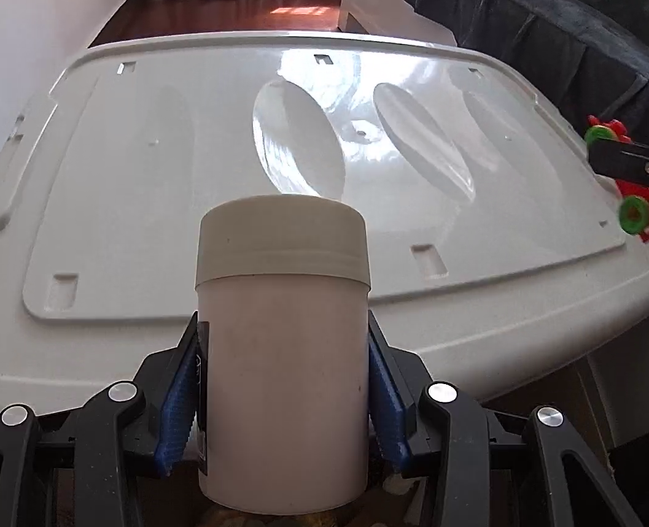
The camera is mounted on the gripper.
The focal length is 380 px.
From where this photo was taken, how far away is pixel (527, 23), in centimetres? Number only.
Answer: 44.3
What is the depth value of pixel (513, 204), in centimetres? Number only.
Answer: 29.5
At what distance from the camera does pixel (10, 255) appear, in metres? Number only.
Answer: 0.186
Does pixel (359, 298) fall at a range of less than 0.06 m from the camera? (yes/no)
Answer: No.
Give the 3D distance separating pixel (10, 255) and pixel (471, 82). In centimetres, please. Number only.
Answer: 52.6
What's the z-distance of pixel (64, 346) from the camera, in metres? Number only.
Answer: 0.164
